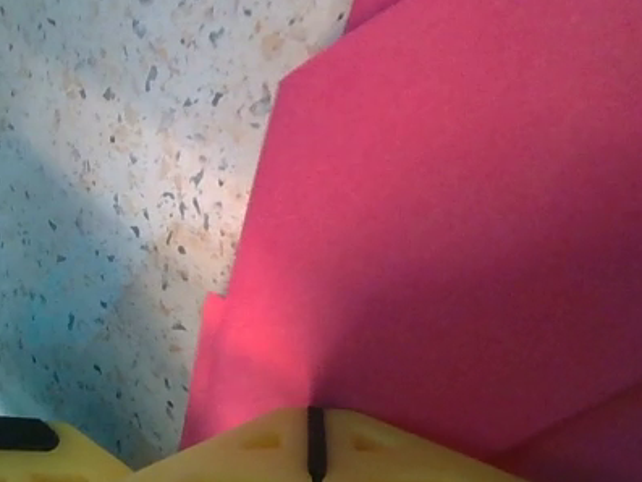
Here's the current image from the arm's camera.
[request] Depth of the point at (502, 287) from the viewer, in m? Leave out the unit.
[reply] 0.071
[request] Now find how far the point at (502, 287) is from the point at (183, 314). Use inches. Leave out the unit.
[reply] 2.5
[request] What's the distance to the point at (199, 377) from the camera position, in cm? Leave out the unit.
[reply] 11.5
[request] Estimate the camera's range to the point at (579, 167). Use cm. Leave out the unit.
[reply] 6.4
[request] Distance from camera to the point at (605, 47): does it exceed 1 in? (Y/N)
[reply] Y
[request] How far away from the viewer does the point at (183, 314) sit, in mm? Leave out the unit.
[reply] 117
